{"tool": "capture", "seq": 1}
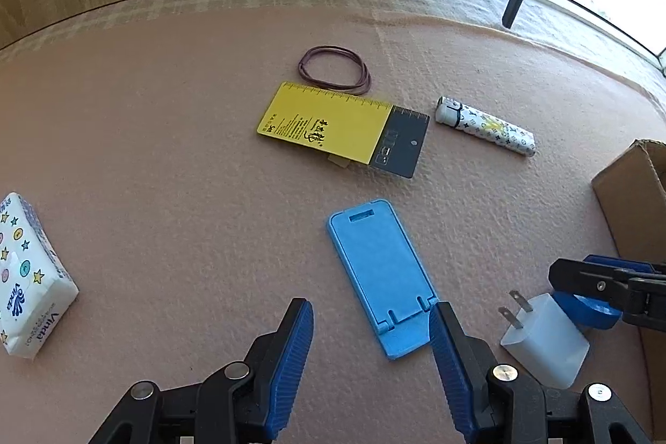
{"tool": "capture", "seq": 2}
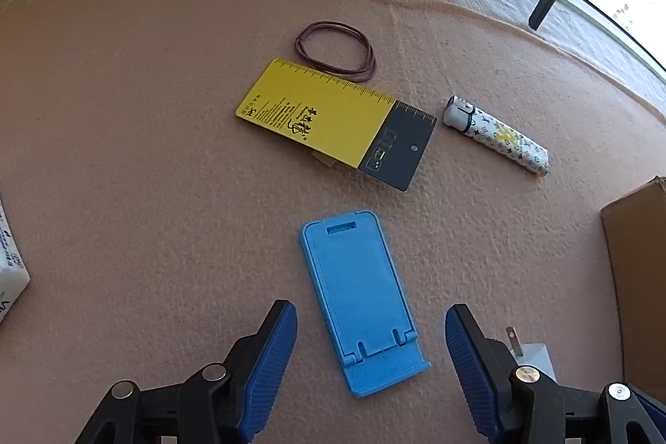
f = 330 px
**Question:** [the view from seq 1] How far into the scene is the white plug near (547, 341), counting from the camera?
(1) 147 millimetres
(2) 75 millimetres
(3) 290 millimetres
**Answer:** 1

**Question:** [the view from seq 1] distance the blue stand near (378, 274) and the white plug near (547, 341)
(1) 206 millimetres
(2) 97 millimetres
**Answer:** 2

